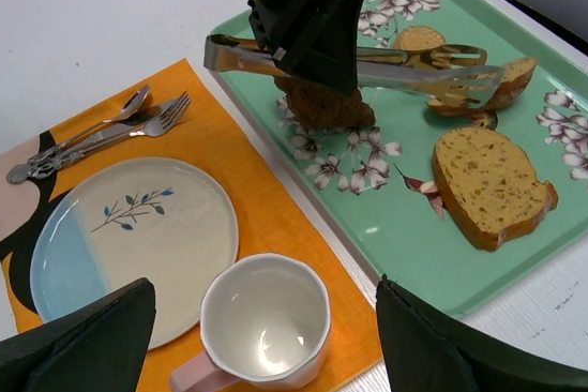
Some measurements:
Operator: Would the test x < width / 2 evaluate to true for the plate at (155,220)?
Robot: yes
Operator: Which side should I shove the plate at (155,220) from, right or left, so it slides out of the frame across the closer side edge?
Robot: right
